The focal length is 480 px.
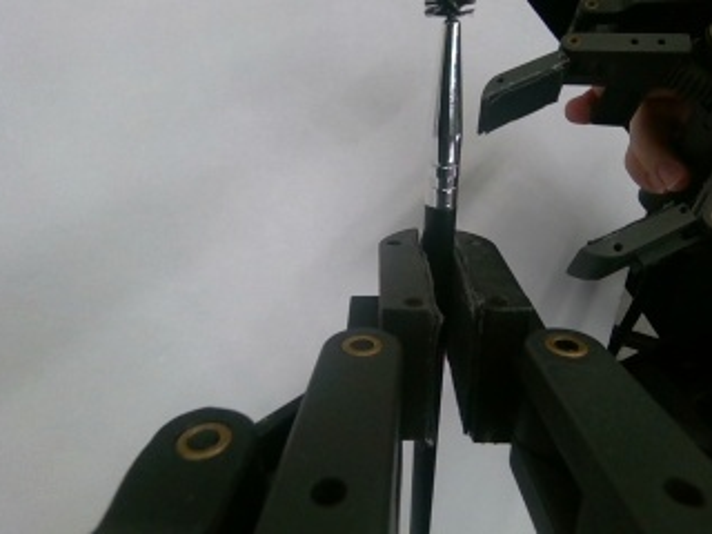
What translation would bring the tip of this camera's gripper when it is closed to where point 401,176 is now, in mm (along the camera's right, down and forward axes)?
(7, -49, 141)

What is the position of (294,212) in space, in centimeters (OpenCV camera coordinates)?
(-2.5, -2.3, 20.6)

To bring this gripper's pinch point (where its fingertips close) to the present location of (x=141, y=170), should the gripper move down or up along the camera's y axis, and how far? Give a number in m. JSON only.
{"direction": "up", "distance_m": 0.037}

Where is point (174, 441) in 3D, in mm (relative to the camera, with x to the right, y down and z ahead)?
(-21, 21, 59)

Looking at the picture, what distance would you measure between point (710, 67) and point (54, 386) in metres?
0.251

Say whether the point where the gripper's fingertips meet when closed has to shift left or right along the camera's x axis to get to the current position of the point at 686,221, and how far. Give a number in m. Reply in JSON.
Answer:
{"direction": "right", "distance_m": 0.092}

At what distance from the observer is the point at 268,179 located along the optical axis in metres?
0.205

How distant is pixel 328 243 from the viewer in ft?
0.690

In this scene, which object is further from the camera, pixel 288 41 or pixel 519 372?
pixel 288 41

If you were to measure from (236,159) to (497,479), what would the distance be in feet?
0.591

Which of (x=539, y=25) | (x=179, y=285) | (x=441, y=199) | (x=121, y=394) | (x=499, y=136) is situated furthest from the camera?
(x=539, y=25)

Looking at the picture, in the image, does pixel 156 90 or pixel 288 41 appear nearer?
pixel 156 90

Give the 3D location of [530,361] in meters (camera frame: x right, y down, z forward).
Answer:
(0.026, 0.014, 0.071)

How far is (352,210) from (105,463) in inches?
5.38

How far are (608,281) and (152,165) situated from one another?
0.975 feet

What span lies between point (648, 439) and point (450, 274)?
0.177 ft

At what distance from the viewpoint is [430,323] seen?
8.1 centimetres

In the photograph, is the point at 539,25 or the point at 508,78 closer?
the point at 508,78

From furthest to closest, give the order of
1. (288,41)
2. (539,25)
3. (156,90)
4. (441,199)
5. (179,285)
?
(539,25) > (288,41) > (156,90) > (179,285) > (441,199)

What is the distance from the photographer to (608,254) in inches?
5.89

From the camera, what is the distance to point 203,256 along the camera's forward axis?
0.582 feet

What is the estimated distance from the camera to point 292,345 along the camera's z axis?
18.3cm

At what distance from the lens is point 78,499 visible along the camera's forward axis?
0.133m

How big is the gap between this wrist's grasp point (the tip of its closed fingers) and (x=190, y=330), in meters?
0.092

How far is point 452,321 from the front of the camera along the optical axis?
0.317 ft

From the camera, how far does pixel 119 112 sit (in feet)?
0.591

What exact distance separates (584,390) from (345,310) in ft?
0.473
